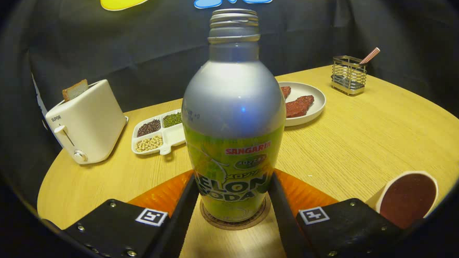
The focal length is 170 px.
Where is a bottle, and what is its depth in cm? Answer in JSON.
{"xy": [234, 110], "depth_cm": 7.5}
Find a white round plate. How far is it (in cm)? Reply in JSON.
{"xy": [301, 90], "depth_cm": 38.7}
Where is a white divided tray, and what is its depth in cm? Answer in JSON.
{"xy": [172, 134], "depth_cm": 30.2}
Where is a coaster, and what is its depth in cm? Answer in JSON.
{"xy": [232, 226], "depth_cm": 13.0}
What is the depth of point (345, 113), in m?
0.290
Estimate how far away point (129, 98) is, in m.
0.525
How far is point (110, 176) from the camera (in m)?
0.210
